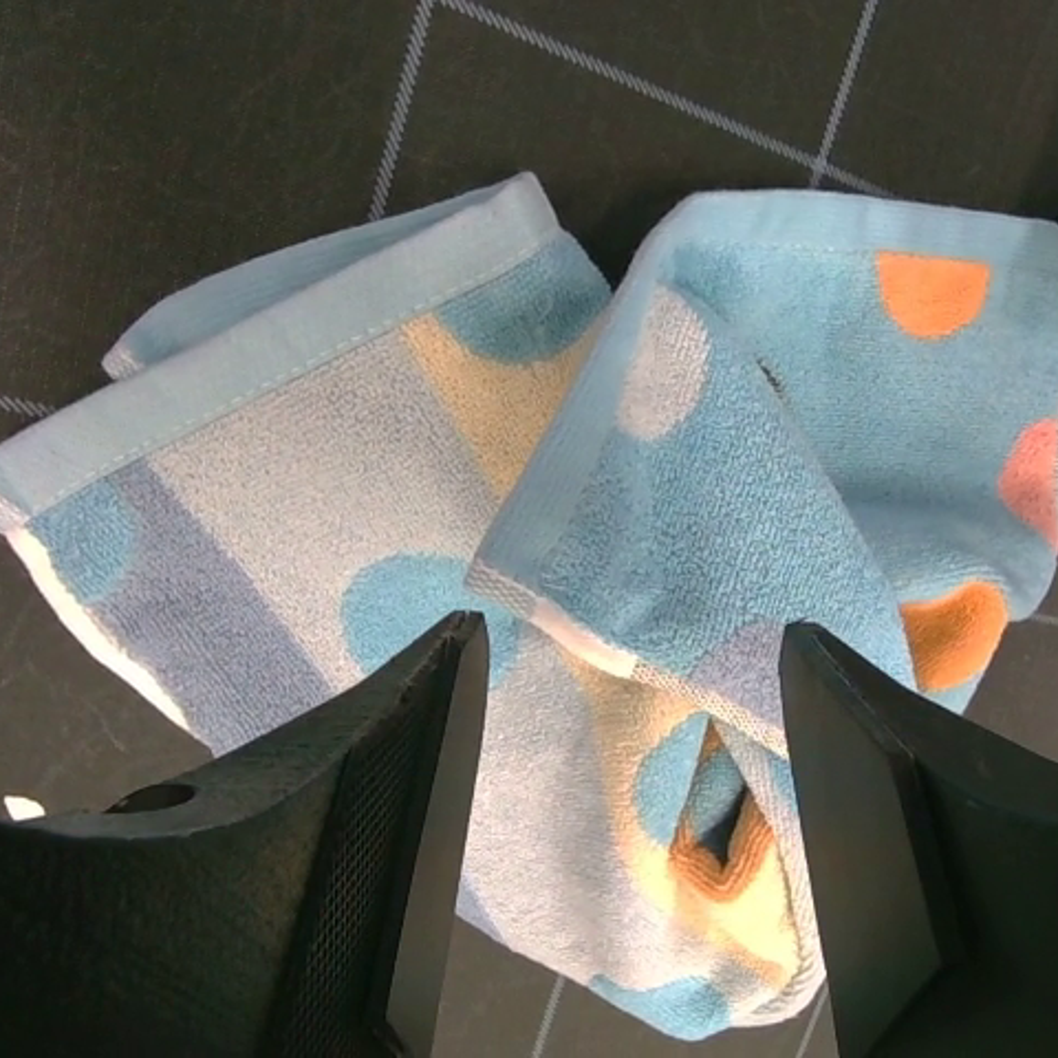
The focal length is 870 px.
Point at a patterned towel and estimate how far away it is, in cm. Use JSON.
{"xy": [402, 419], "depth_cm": 18.8}
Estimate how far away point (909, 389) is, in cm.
24.9
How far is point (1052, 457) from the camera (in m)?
0.28
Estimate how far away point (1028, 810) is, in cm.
6.5
